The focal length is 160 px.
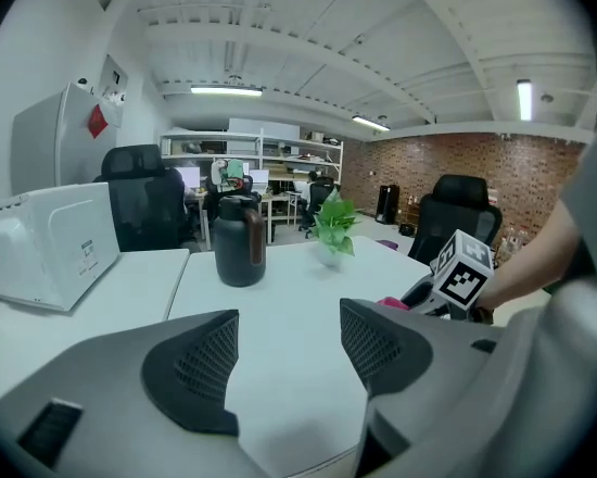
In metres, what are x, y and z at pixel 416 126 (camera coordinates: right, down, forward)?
(3.080, -2.792, 3.141)

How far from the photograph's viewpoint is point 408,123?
3275 millimetres

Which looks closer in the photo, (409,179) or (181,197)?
(181,197)

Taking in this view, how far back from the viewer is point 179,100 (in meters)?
2.075

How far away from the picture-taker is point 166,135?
1.935 meters

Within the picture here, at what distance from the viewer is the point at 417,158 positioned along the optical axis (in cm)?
337.8

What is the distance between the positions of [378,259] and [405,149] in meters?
4.633

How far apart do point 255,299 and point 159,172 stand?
0.849 metres

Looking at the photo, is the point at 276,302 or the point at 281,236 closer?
the point at 276,302

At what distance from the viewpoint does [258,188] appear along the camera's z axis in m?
2.419

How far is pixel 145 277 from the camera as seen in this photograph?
34.1 centimetres

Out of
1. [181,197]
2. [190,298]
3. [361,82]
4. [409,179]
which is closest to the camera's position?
[190,298]

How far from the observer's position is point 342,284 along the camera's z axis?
44.6 centimetres

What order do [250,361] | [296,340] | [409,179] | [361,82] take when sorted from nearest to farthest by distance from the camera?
1. [250,361]
2. [296,340]
3. [361,82]
4. [409,179]

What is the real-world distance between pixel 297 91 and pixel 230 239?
367.9cm

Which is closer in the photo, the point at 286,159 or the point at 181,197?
the point at 181,197

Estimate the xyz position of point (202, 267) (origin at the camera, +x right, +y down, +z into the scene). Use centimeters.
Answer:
(-29.0, 9.2, 45.0)

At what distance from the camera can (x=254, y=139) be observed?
290.0cm

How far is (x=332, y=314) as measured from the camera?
0.340 metres

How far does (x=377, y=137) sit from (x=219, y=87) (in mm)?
4415

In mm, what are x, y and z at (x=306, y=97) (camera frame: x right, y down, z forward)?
(215, -3009, 2765)

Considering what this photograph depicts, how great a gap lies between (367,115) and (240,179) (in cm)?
403.4

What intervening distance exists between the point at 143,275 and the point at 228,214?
318mm
